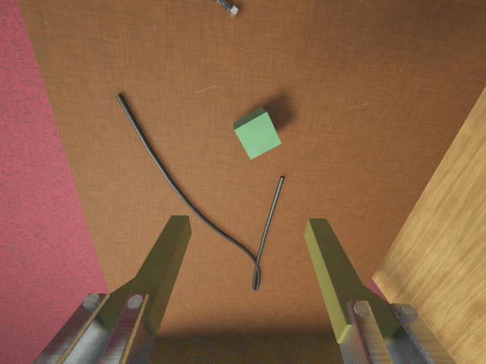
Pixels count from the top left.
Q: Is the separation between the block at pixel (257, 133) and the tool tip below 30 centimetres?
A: Yep.
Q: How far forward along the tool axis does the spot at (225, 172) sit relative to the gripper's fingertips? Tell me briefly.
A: 16.9 centimetres in the pointing direction.
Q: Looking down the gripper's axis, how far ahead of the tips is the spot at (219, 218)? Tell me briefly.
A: That'd be 16.3 centimetres.
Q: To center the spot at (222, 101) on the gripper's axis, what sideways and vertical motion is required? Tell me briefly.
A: I'd say 3.3 centimetres to the left and 3.6 centimetres up.
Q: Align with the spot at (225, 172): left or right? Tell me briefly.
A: For the spot at (225, 172), it's left.
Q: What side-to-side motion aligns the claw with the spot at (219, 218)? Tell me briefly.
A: 4.7 centimetres to the left or so.
